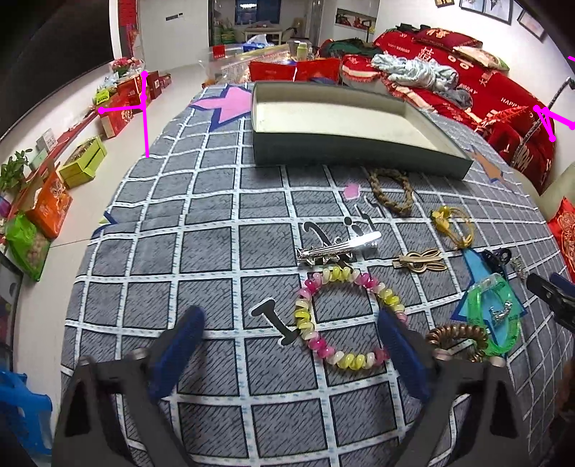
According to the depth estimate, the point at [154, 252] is 14.1 centimetres from the camera.
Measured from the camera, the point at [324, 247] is 14.8 centimetres away.
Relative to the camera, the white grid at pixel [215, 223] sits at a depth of 15.9 centimetres.
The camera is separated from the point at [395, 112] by 33.5 centimetres.
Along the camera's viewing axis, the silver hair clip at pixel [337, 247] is 14.8 centimetres out.
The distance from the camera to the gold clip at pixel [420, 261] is 14.9 centimetres.
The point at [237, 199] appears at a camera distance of 17.4 centimetres.
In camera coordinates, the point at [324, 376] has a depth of 10.6 centimetres.
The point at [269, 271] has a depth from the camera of 14.2 centimetres.
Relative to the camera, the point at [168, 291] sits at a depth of 12.7 centimetres.
